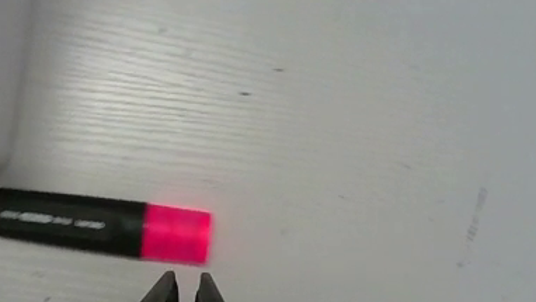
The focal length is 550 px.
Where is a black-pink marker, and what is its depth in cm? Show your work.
Position in the image: (79, 222)
Edge pixels: (98, 252), (105, 198)
Size in the image = √((105 − 98)² + (252 − 198)²) = 54 px
Physical size ≈ 2.6 cm
Distance from the camera = focal length × physical size / size in the image = 550 × 2.6 / 54 = 26.5 cm
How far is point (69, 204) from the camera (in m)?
0.262
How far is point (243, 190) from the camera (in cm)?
28.3
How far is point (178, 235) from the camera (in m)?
0.265
